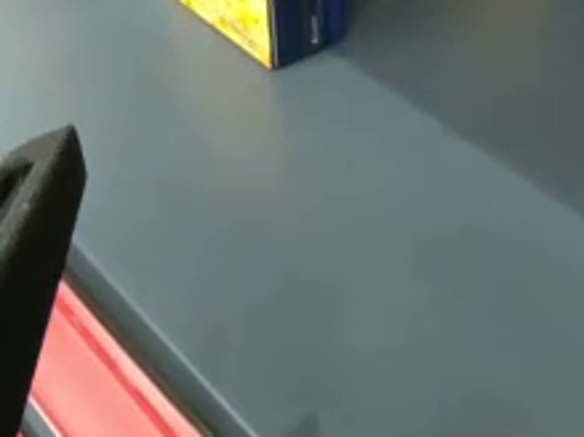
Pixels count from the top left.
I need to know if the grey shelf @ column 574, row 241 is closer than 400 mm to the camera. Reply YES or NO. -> YES
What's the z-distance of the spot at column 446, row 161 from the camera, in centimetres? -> roughly 30.9 cm
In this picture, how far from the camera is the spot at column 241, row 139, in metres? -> roughly 0.322 m
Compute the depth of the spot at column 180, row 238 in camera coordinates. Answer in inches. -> roughly 11.5 in
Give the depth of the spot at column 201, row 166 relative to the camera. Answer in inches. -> roughly 12.4 in
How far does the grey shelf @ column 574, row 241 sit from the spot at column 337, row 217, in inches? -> roughly 3.1 in
